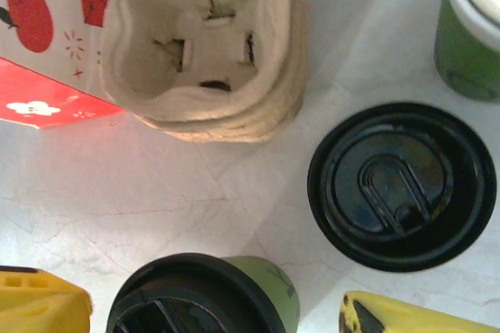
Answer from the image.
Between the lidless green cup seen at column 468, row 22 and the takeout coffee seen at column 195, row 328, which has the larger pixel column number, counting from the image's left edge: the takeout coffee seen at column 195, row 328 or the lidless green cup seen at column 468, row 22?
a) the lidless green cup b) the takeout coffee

a

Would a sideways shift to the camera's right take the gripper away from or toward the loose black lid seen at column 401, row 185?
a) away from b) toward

b

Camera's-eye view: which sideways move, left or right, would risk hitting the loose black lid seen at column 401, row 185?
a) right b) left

a

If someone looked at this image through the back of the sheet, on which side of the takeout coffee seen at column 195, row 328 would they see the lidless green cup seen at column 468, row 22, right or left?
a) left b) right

a

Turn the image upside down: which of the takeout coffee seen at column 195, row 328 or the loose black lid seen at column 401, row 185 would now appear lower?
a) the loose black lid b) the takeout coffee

a

